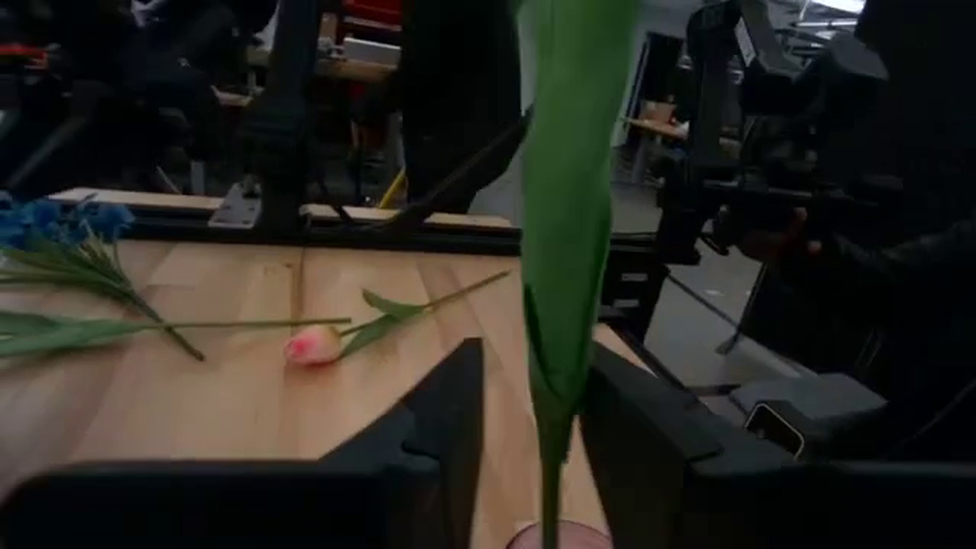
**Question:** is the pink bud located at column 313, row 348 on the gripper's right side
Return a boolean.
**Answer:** False

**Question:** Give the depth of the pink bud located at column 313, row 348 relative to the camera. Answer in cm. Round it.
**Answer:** 39 centimeters.

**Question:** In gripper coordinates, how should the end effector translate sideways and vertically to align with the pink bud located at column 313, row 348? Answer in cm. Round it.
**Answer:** Left 15 centimeters, then down 13 centimeters.

